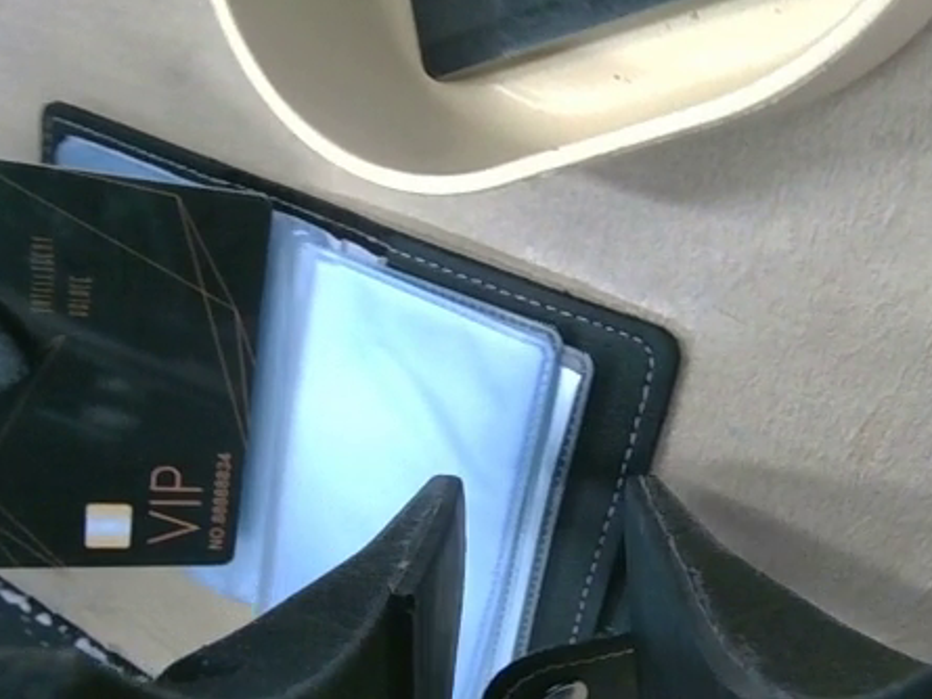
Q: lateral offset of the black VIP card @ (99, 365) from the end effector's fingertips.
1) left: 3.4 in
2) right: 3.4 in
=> 1
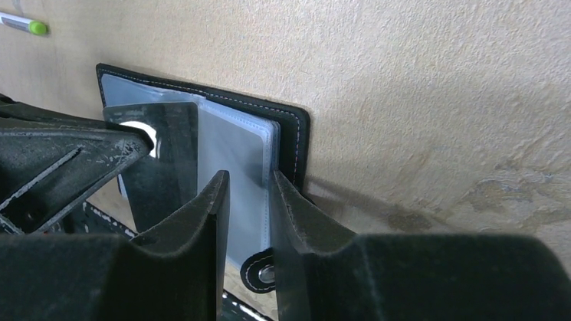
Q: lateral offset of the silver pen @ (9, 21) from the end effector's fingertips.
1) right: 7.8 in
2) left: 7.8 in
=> 2
